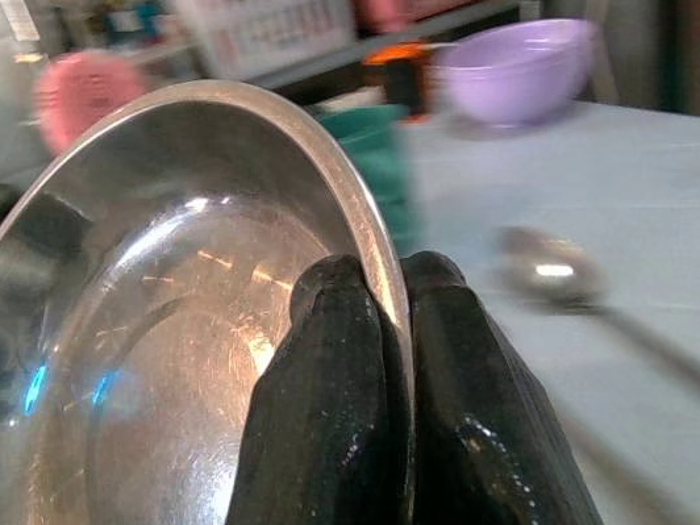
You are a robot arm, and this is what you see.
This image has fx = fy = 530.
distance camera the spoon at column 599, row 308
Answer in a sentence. The distance from the camera to the spoon at column 599, row 308 is 12.0 in.
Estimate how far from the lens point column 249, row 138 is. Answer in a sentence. The depth at point column 249, row 138 is 4.8 in.
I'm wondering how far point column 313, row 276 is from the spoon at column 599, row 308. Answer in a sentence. Point column 313, row 276 lies at a distance from the spoon at column 599, row 308 of about 10.5 in.
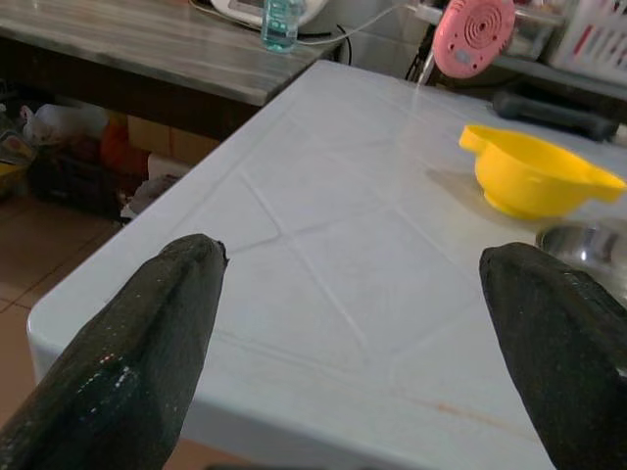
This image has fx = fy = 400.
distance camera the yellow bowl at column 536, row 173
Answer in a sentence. The distance from the camera to the yellow bowl at column 536, row 173 is 12.8 in.
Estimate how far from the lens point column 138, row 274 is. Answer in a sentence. The depth at point column 138, row 274 is 3.0 in.
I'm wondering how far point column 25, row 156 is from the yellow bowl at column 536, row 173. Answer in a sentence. Point column 25, row 156 lies at a distance from the yellow bowl at column 536, row 173 of about 55.1 in.
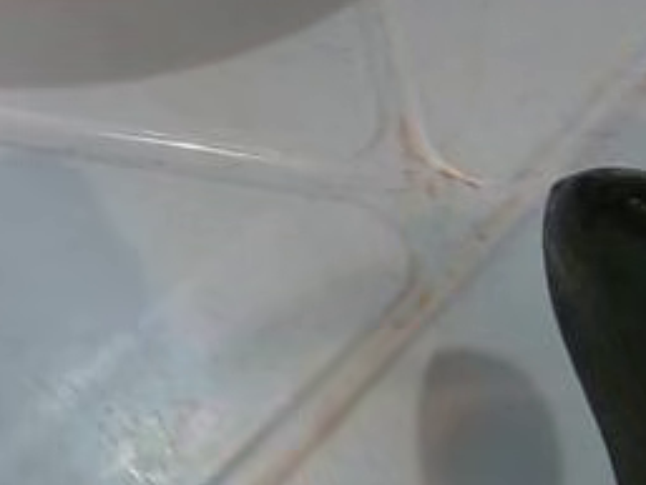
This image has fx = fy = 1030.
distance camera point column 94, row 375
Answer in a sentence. The distance from the camera to point column 94, row 375 is 4.5 in.
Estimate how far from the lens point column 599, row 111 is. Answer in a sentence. The depth at point column 599, row 111 is 6.0 in.
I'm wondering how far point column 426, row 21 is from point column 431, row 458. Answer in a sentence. Point column 426, row 21 lies at a distance from point column 431, row 458 of about 2.5 in.
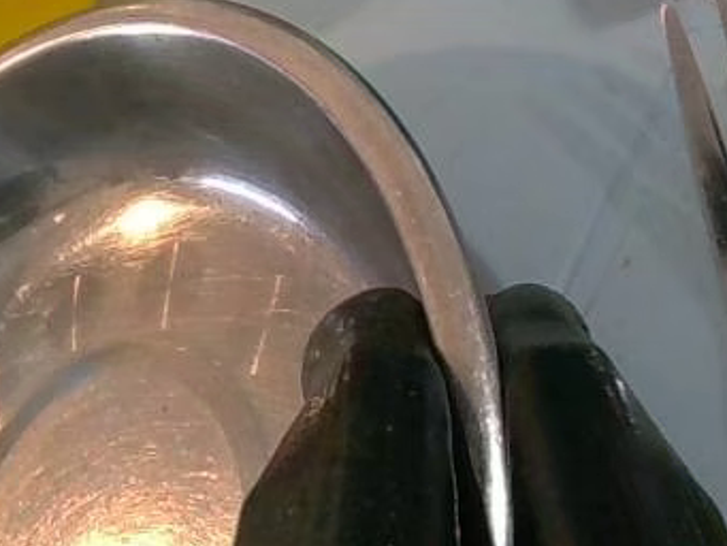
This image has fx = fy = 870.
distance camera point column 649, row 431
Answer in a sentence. The distance from the camera to point column 649, row 431 is 2.7 in.
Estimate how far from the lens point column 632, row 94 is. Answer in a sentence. The depth at point column 632, row 94 is 5.1 in.
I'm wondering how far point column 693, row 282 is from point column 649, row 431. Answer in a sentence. Point column 693, row 282 lies at a distance from point column 649, row 431 of about 1.9 in.
